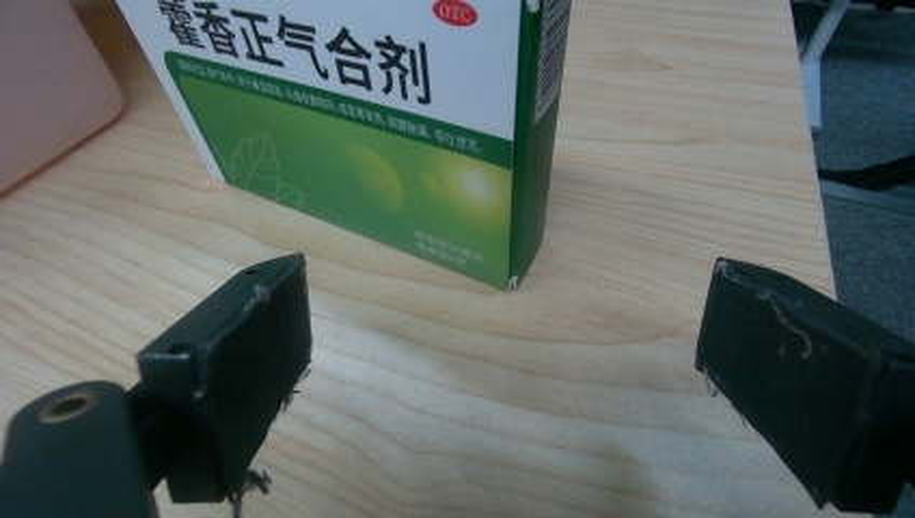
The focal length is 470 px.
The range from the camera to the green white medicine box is 4.8 inches.
